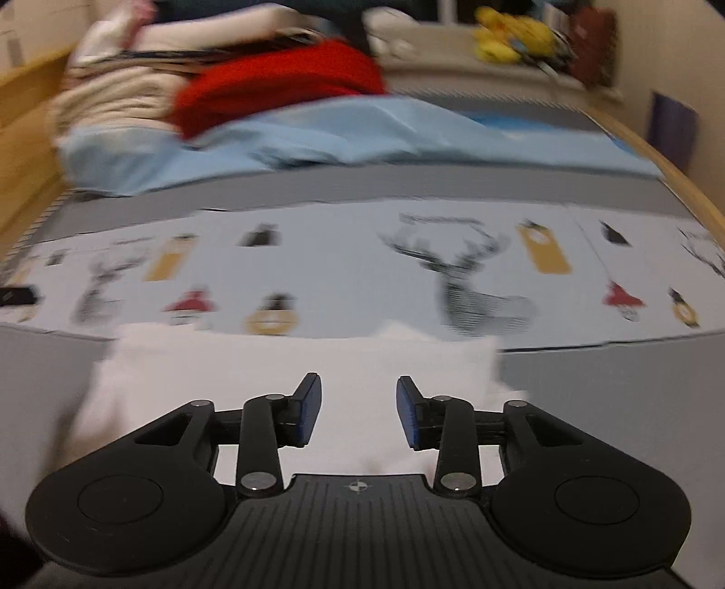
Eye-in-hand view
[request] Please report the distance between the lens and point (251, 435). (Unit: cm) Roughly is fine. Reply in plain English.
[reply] Measured from the camera, point (251, 435) is 7 centimeters away.
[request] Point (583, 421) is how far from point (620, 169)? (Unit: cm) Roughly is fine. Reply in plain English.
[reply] A string stretched from point (620, 169) to point (583, 421) would measure 70 centimeters.
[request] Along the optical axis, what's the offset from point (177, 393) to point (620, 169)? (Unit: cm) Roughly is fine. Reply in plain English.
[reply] Seen from the camera, point (620, 169) lies further off than point (177, 393) by about 25 centimeters.
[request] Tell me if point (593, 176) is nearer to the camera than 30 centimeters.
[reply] nope
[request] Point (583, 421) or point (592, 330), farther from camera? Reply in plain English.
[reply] Depth comparison of point (583, 421) and point (592, 330): the farther is point (592, 330).
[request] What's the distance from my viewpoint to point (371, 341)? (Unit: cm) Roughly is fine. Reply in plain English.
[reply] From the lens, point (371, 341) is about 37 centimeters away.
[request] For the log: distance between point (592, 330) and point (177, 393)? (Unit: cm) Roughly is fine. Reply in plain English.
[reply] Between point (592, 330) and point (177, 393), the distance is 50 centimeters.
